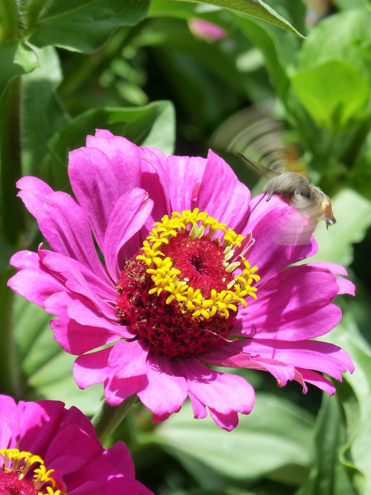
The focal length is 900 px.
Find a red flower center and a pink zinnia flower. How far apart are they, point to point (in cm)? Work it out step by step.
Red flower center: at (184, 287), depth ≈ 22.5 cm
Pink zinnia flower: at (177, 281), depth ≈ 22.8 cm
Offset across the image ≈ 0.2 cm
Depth offset = 22.8 - 22.5 = 0.3 cm
Distance = sqrt(offset across the image^2 + depth offset^2) = sqrt(0.2^2 + 0.3^2) = 0.4 cm
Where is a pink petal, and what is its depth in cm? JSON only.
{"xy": [102, 177], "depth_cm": 22.3}
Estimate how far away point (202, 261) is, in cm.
23.8
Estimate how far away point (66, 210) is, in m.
0.214
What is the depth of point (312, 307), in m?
0.223
